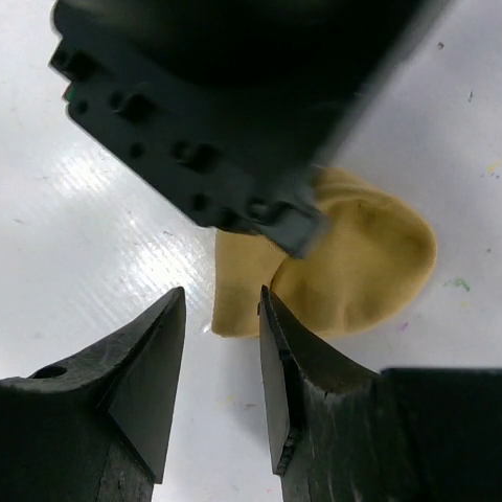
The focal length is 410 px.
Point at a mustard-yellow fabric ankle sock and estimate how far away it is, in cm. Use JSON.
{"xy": [371, 261], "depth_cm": 16.9}
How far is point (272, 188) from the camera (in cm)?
7.5
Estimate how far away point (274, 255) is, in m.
0.173
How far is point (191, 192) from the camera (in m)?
0.085
